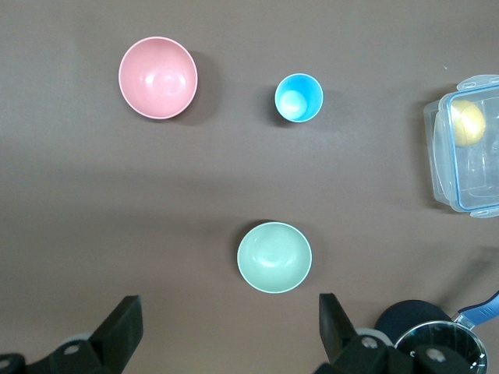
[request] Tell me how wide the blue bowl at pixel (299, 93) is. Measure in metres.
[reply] About 0.083m across.
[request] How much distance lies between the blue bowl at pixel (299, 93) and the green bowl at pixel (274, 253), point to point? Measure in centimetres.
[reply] That's roughly 30.7cm.
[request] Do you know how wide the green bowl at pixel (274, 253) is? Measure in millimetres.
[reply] I'd put it at 142mm.
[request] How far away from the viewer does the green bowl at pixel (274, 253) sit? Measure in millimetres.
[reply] It's 595mm away.
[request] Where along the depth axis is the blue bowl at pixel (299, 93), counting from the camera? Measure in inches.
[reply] The camera is 21.6in from the blue bowl at pixel (299, 93).
